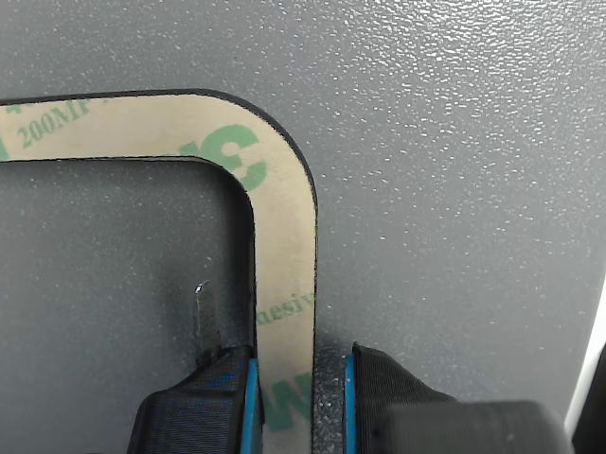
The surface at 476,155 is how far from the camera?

Maybe 5.0 inches.

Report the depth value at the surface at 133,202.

Looks like 5.1 inches.

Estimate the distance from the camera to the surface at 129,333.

Looks like 5.6 inches.

